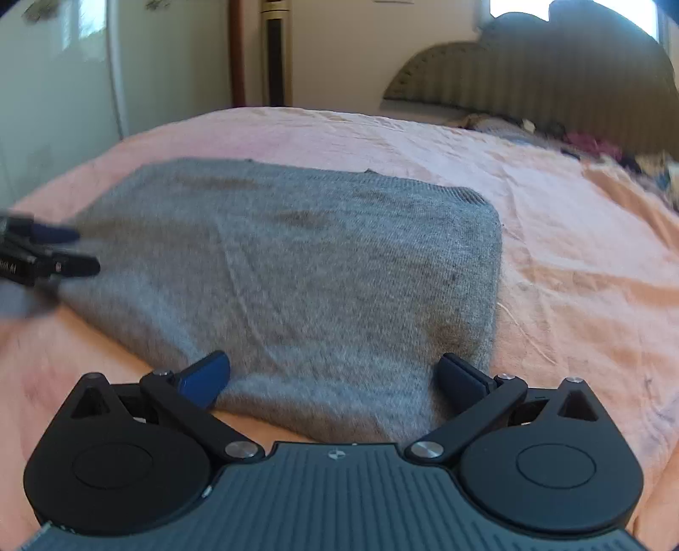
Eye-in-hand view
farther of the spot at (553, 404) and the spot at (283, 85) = spot at (283, 85)
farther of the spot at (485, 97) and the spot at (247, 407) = spot at (485, 97)
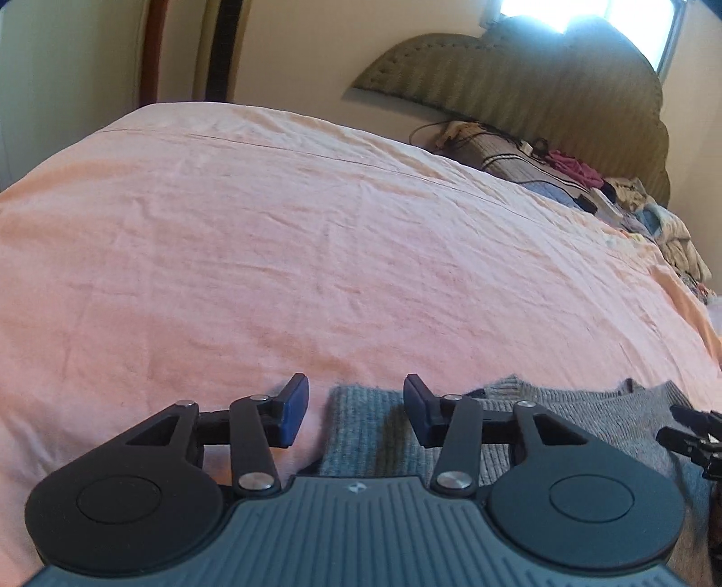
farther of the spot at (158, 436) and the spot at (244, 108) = spot at (244, 108)
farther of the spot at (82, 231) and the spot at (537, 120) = spot at (537, 120)
